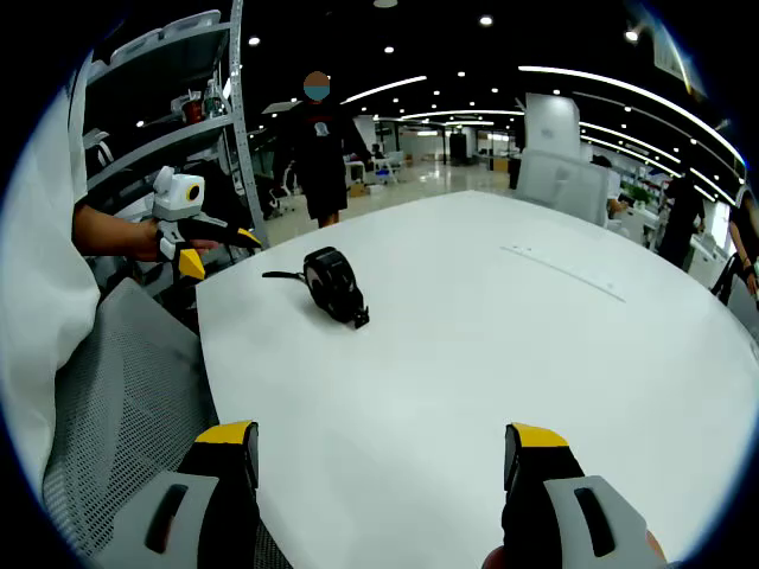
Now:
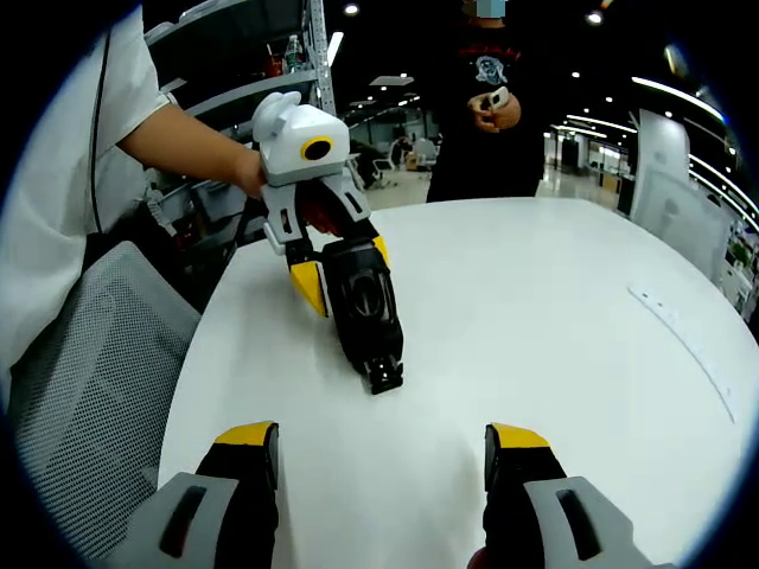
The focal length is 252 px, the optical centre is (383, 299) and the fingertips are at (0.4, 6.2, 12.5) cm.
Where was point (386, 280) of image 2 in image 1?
[348, 266]
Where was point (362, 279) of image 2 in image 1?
[337, 266]
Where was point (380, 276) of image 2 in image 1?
[345, 264]
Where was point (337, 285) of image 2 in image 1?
[324, 273]
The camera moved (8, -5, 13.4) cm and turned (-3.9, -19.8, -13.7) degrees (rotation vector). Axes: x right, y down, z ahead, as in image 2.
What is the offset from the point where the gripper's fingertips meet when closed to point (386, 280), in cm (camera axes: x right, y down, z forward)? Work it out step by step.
Match in image 1: (348, 266)
Lens distortion: small
Without the rotation = (348, 266) rotated by (3.9, 19.8, 13.7) degrees = (447, 251)
Disparity in x = 447 − 386 = 61 px
Pixels from centre = 447 − 383 = 64 px
Depth = (focal length × move right − pixels from centre × move ahead) ÷ disparity = (252 × 8 − 64 × 13.4) ÷ 61 = (2016 − 857.6) ÷ 61 = 1158.4 ÷ 61 = 19.0 cm
Right of the camera = (x − centre x) × depth ÷ focal length = (386 − 383) × 19.0 ÷ 252 = 0.2 cm
Down from the camera = (y − centre y) × depth ÷ focal length = (280 − 299) × 19.0 ÷ 252 = -1.4 cm
From the fingertips = (right, down, depth) − fingertips = (0.2, -1.4, 19.0) − (0.4, 6.2, 12.5) = (-0.2, -7.6, 6.5) cm
Would closing now pinch that exact spot? no
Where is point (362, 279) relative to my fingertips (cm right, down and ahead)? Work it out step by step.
Match in image 1: (337, 266)
Lens distortion: small
Without the rotation = (337, 266) rotated by (3.9, 19.8, 13.7) degrees = (436, 249)
Disparity in x = 436 − 362 = 74 px
Pixels from centre = 436 − 383 = 53 px
Depth = (focal length × move right − pixels from centre × move ahead) ÷ disparity = (252 × 8 − 53 × 13.4) ÷ 74 = (2016 − 710.2) ÷ 74 = 1305.8 ÷ 74 = 17.6 cm
Right of the camera = (x − centre x) × depth ÷ focal length = (362 − 383) × 17.6 ÷ 252 = -1.5 cm
Down from the camera = (y − centre y) × depth ÷ focal length = (279 − 299) × 17.6 ÷ 252 = -1.4 cm
From the fingertips = (right, down, depth) − fingertips = (-1.5, -1.4, 17.6) − (0.4, 6.2, 12.5) = (-1.9, -7.6, 5.1) cm
Would closing now pinch that exact spot? no
